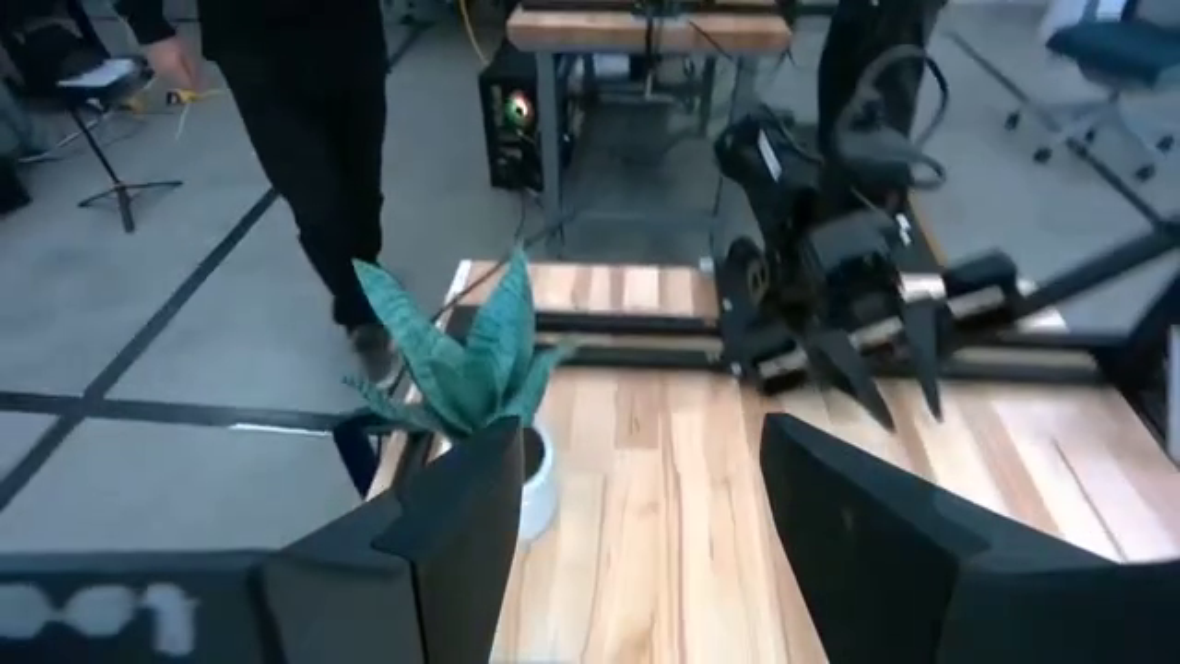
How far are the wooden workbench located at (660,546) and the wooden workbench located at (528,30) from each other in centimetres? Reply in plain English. Close to 169.6 centimetres.
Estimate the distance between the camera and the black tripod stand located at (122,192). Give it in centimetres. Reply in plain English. I'd estimate 300.4 centimetres.
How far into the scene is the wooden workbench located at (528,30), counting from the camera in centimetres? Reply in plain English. About 178.4 centimetres from the camera.
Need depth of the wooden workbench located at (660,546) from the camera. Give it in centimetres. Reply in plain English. The wooden workbench located at (660,546) sits about 52.9 centimetres away.
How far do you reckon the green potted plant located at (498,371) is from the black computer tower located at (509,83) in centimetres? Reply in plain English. About 234.4 centimetres, straight-line.
